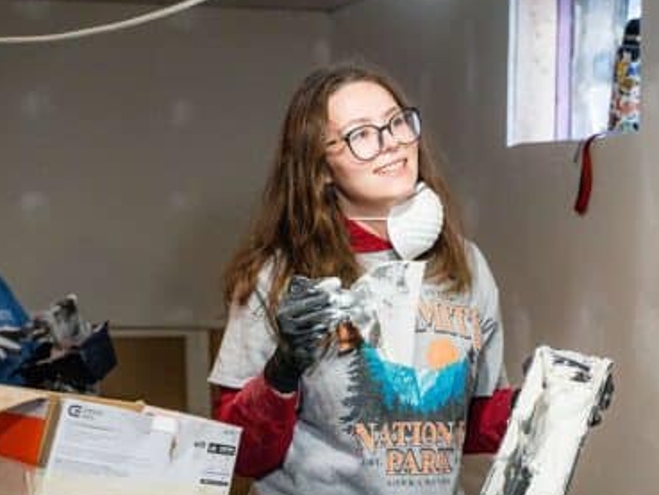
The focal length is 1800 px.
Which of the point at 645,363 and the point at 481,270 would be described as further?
the point at 645,363

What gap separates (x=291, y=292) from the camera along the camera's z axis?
2626 millimetres

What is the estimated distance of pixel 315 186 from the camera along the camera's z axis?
112 inches

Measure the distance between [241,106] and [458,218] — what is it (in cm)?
257

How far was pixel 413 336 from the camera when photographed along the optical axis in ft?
9.07

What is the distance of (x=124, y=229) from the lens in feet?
17.4

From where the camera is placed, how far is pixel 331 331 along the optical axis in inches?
103

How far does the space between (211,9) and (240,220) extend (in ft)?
2.09

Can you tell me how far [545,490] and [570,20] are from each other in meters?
1.79

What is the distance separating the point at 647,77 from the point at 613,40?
0.45 m

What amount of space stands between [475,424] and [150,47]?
2.69 meters

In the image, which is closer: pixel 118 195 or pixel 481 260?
pixel 481 260

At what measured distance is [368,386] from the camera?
107 inches

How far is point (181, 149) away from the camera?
5.37 metres

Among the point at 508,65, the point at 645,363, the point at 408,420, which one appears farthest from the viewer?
the point at 508,65

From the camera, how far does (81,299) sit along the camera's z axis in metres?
5.23

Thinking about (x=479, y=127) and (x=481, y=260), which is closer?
(x=481, y=260)

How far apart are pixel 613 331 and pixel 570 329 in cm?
23

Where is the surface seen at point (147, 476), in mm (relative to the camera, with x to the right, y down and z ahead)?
(-248, 312, 2448)

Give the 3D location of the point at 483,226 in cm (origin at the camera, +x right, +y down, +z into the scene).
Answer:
(38, -5, 441)

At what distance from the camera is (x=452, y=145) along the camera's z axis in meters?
4.62

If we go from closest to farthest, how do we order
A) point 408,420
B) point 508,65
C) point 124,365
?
point 408,420 → point 508,65 → point 124,365

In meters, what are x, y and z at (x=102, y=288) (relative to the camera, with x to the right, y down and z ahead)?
(-0.66, 0.12, 5.28)
